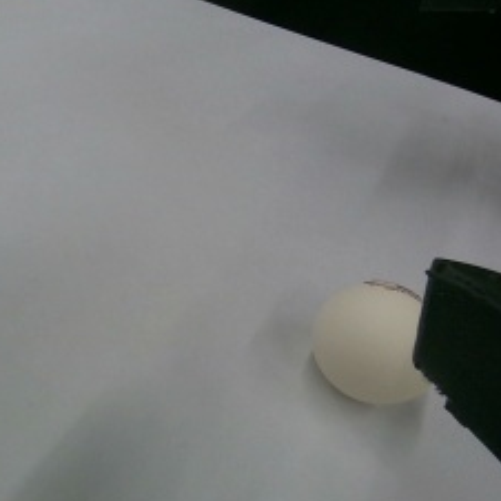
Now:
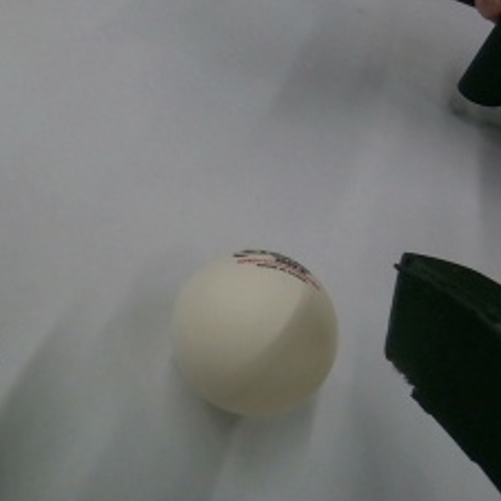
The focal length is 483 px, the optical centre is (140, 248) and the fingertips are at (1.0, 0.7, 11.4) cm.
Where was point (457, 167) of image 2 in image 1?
out of view
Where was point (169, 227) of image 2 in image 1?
[298, 270]
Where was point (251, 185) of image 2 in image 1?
[362, 245]
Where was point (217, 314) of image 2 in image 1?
[356, 321]
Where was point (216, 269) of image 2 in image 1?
[350, 290]
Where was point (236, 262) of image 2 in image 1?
[367, 286]
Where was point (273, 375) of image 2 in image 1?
[401, 368]
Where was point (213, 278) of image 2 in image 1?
[349, 296]
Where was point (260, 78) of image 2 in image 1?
[366, 166]
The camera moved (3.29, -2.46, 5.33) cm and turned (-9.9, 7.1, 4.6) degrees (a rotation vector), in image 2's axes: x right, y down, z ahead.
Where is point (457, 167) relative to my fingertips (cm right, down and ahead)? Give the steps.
In image 1: out of view, so can't triangulate
Depth by eye ≈ 21.8 cm
Right of the camera ≈ 14.5 cm
Down from the camera ≈ -3.7 cm
Offset = (right, down, depth) − fingertips = (14.5, -3.7, 21.8) − (1.0, 0.7, 11.4) = (13.5, -4.4, 10.4) cm
Is that point where the fingertips would close? no
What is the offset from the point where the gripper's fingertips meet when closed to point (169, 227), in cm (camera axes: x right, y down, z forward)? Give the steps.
In image 1: (298, 270)
Lens distortion: small
Corrected for the turn = (298, 270) rotated by (9.9, -7.1, -4.6) degrees = (233, 177)
Shift in x = 233 − 169 = 64 px
Pixels from centre = 233 − 140 = 93 px
Depth = (focal length × move right − pixels from centre × move ahead) ÷ shift = (483 × 3.29 − 93 × 5.33) ÷ 64 = (1589.07 − 495.69) ÷ 64 = 1093.38 ÷ 64 = 17.1 cm
Right of the camera = (x − centre x) × depth ÷ focal length = (169 − 140) × 17.1 ÷ 483 = 1.0 cm
Down from the camera = (y − centre y) × depth ÷ focal length = (227 − 248) × 17.1 ÷ 483 = -0.7 cm
Offset = (right, down, depth) − fingertips = (1.0, -0.7, 17.1) − (1.0, 0.7, 11.4) = (0.0, -1.4, 5.7) cm
Is that point where the fingertips would close? no
